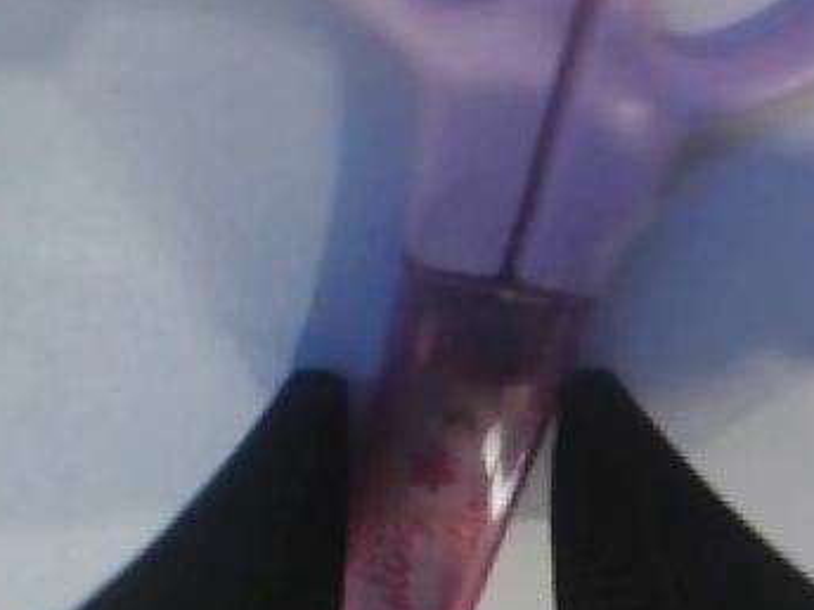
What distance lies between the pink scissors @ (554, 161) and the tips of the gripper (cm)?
~3.8 centimetres

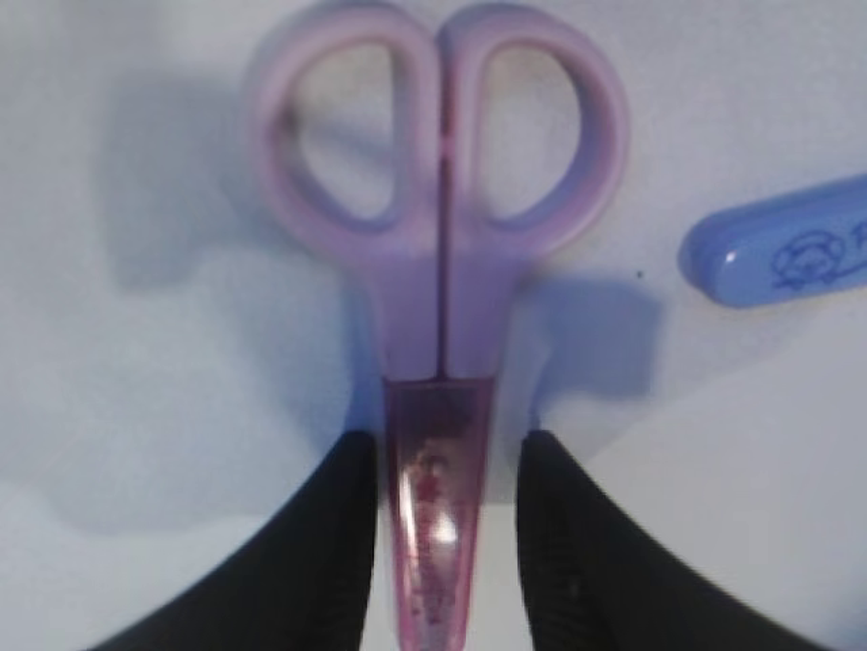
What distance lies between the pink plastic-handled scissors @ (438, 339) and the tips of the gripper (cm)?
~3.3 centimetres

